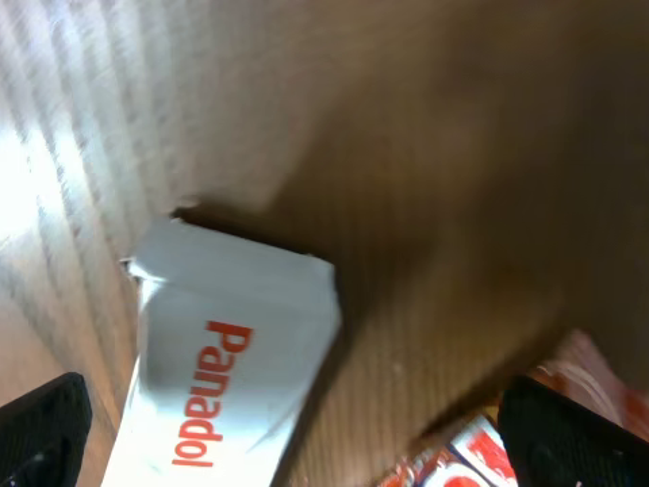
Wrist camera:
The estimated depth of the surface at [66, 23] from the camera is 95 millimeters.
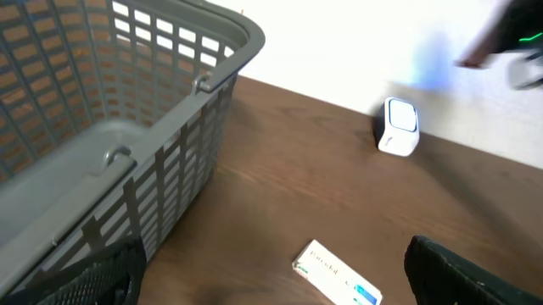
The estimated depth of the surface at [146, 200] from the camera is 252 millimeters.
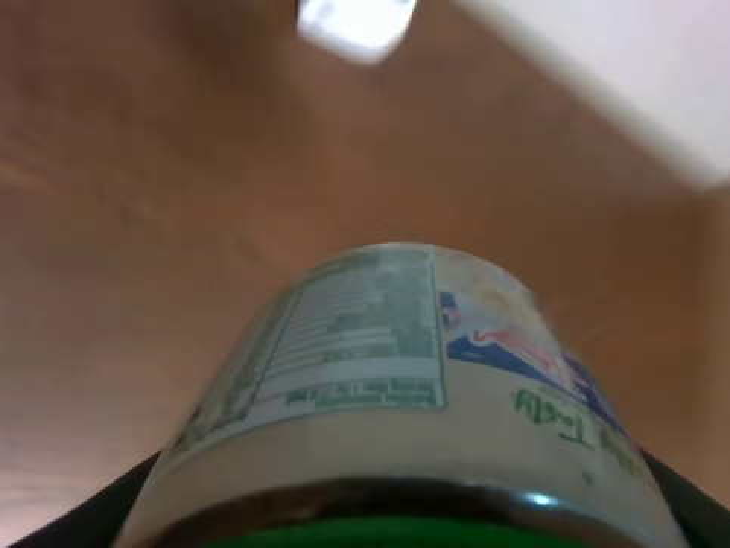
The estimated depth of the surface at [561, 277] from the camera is 622 millimeters.
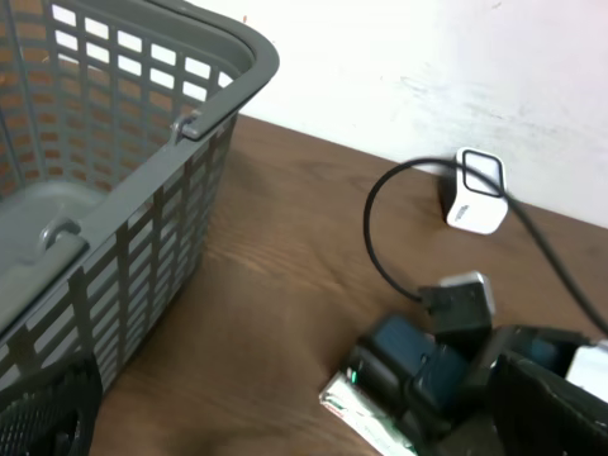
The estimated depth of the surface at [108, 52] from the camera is 397 millimeters.
